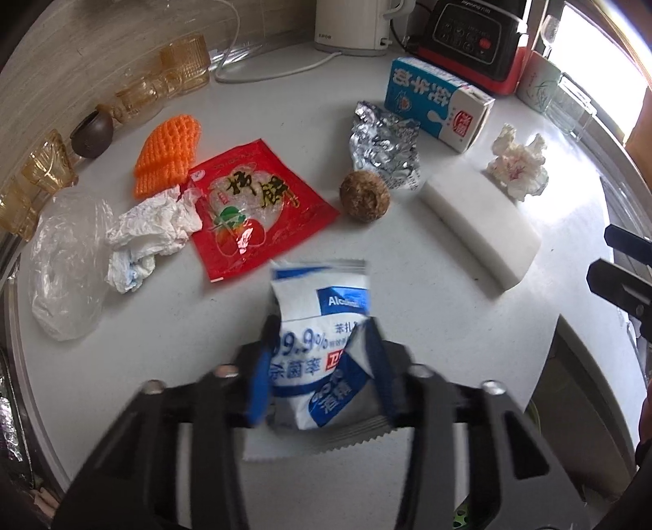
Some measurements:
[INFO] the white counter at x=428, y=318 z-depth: 138 mm.
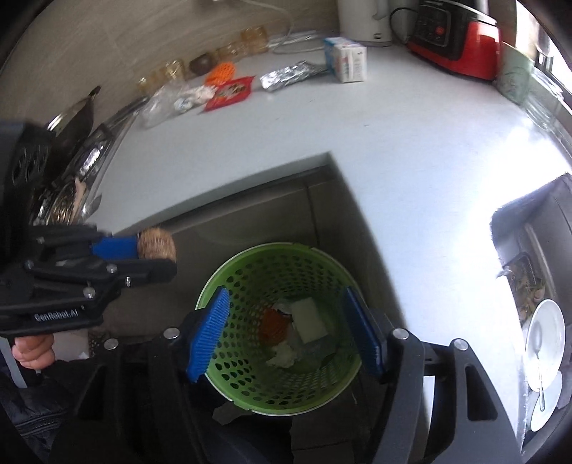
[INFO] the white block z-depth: 495 mm.
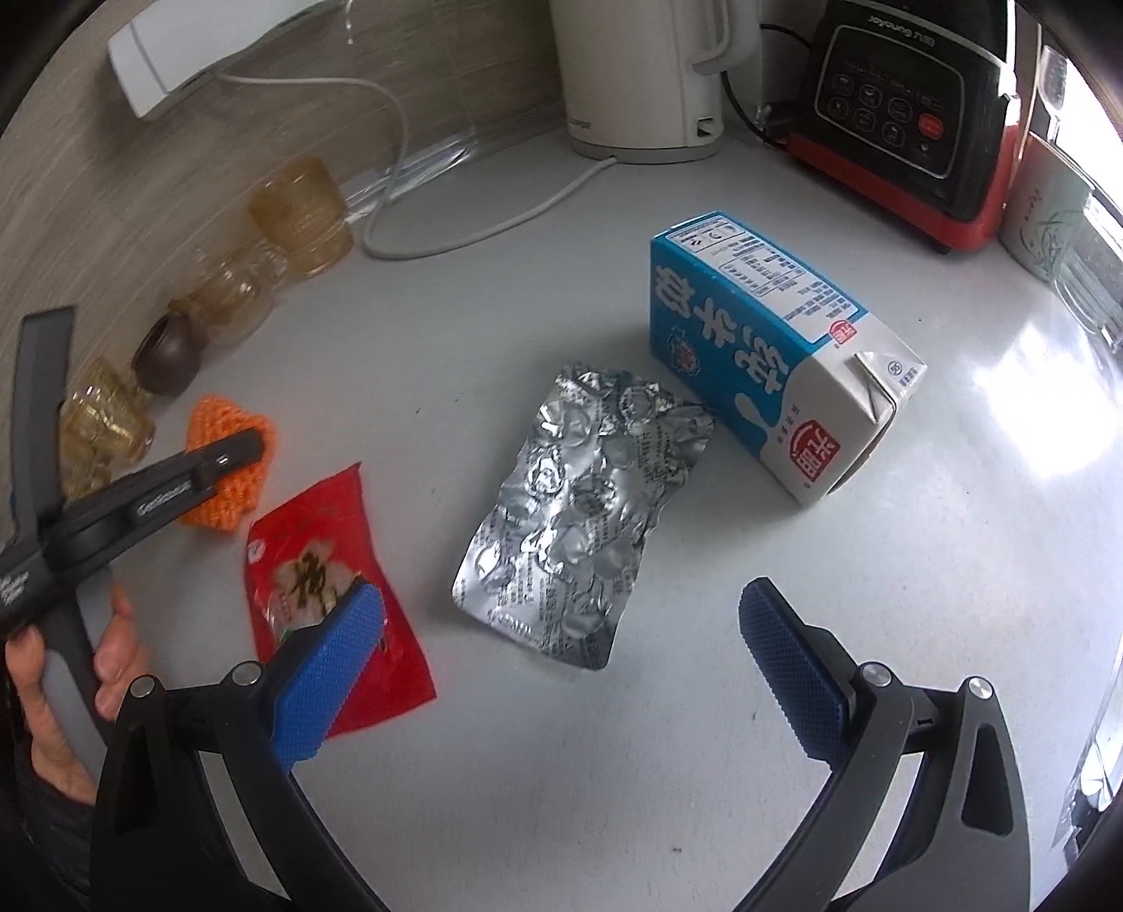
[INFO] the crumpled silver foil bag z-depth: 166 mm.
